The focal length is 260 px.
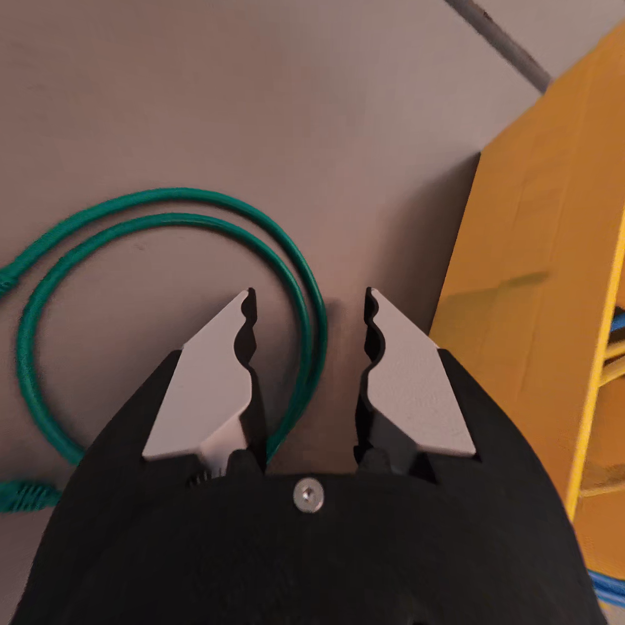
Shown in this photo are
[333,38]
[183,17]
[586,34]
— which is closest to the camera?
[183,17]

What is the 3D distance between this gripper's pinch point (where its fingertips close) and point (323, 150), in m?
0.102

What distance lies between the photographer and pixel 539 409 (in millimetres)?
98

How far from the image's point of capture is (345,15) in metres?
0.188

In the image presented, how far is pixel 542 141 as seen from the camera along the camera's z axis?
146 millimetres

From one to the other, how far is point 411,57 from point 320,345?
0.231m

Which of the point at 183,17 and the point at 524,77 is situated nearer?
the point at 183,17

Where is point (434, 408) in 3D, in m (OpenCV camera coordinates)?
(0.033, 0.026, 0.072)

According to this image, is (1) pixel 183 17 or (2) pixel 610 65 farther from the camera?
(1) pixel 183 17

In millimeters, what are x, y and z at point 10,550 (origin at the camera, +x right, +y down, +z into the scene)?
(-144, 114, 125)

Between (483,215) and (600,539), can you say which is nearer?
(483,215)

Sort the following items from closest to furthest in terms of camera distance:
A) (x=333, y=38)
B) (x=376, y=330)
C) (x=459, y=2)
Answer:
(x=376, y=330)
(x=333, y=38)
(x=459, y=2)

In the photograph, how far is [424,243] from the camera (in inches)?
7.74

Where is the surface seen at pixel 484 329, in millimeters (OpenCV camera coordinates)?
(90, 9, 138)

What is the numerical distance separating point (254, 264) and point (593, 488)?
296 millimetres

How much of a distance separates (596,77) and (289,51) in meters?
0.172

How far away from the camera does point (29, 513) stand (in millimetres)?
127

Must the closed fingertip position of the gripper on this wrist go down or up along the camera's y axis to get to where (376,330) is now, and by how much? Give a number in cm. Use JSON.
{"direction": "down", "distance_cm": 1.9}

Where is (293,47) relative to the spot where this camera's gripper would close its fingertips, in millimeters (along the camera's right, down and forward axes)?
(-11, -167, 23)

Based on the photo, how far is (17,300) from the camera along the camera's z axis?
5.15 inches

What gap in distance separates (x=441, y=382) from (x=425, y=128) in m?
0.210

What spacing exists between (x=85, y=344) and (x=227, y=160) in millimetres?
132

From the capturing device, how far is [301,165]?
0.572 ft

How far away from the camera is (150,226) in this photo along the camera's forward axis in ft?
0.478

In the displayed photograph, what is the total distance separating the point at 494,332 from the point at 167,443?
14.4cm

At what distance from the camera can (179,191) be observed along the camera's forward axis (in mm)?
146

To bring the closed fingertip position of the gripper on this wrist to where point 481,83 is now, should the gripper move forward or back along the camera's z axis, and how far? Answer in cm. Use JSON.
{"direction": "forward", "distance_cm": 6.5}
